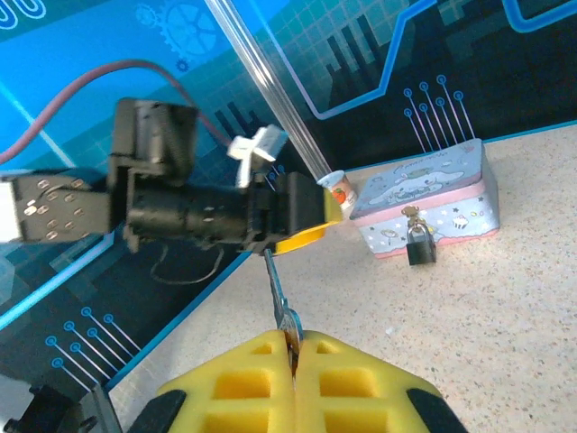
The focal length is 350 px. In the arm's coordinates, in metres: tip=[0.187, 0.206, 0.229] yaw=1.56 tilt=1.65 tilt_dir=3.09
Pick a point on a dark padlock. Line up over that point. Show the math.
Dark padlock: pixel (421, 248)
Going straight down, the gripper lands at: (295, 351)
Error right in the picture ~ 0.070 m
Error up in the picture ~ 0.324 m
Picture right, in the arm's axes = (cos(yaw), sin(yaw)) = (cos(1.56), sin(1.56)) = (0.011, 1.000)
Picture up, in the arm's axes = (-sin(yaw), cos(yaw)) = (-1.000, 0.011)
Move = error right * picture right + error up * picture up = 0.070 * (0.011, 1.000) + 0.324 * (-1.000, 0.011) = (-0.323, 0.074) m
Target = tip + move = (0.187, 0.206) + (-0.323, 0.074) = (-0.136, 0.280) m
Length of the move = sqrt((-0.323)**2 + 0.074**2) = 0.331 m
Lined up to begin with (within 0.02 m)? 0.331 >= 0.02, so no
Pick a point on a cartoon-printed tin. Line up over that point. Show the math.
Cartoon-printed tin: pixel (452, 184)
Going straight down, the gripper lands at: (295, 351)
Error right in the picture ~ 0.136 m
Error up in the picture ~ 0.331 m
Picture right, in the arm's axes = (cos(yaw), sin(yaw)) = (cos(1.56), sin(1.56)) = (0.011, 1.000)
Picture up, in the arm's axes = (-sin(yaw), cos(yaw)) = (-1.000, 0.011)
Move = error right * picture right + error up * picture up = 0.136 * (0.011, 1.000) + 0.331 * (-1.000, 0.011) = (-0.330, 0.140) m
Target = tip + move = (0.187, 0.206) + (-0.330, 0.140) = (-0.143, 0.346) m
Length of the move = sqrt((-0.330)**2 + 0.140**2) = 0.358 m
Lined up to begin with (within 0.02 m)? 0.358 >= 0.02, so no
